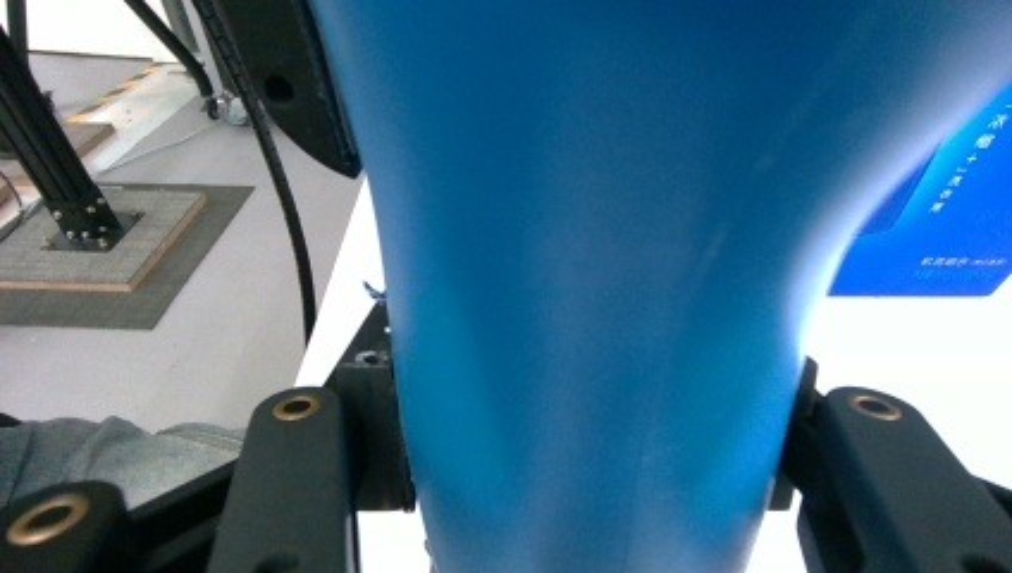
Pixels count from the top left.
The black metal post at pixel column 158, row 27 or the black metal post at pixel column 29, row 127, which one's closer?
black metal post at pixel column 29, row 127
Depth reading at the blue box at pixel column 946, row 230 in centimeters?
26.3
